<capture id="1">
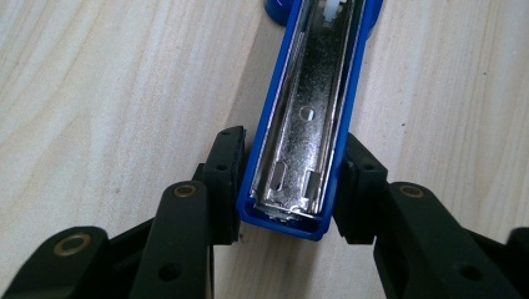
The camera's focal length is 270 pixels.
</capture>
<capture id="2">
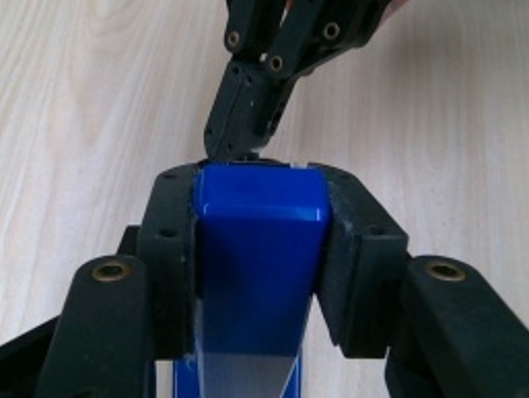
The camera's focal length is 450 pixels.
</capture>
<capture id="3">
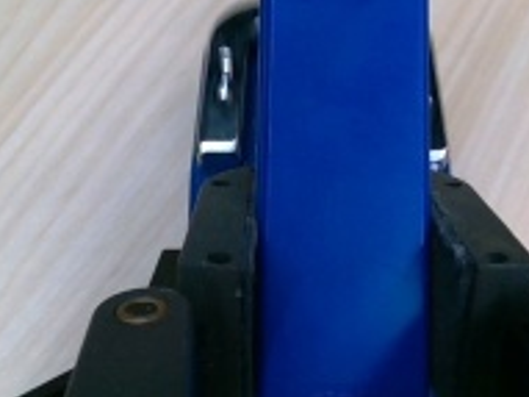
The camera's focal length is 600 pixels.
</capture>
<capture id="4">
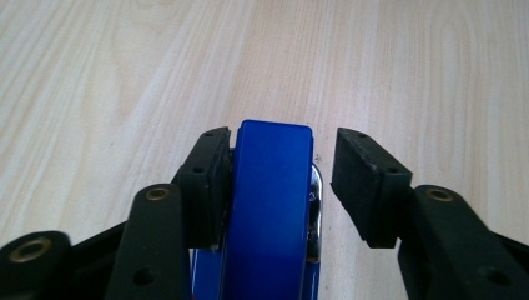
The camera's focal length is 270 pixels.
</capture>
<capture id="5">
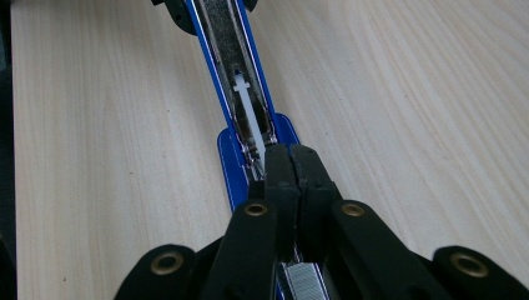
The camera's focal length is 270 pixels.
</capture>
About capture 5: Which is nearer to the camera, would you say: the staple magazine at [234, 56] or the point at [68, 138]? the staple magazine at [234, 56]
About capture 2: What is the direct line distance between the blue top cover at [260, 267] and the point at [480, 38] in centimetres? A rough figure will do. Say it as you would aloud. twenty-five centimetres
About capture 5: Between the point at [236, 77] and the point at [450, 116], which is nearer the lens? the point at [236, 77]
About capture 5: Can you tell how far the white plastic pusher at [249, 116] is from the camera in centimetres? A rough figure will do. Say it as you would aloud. twelve centimetres
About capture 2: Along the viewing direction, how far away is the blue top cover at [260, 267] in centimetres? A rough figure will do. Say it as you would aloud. eight centimetres
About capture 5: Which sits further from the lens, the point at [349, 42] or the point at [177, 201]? the point at [349, 42]
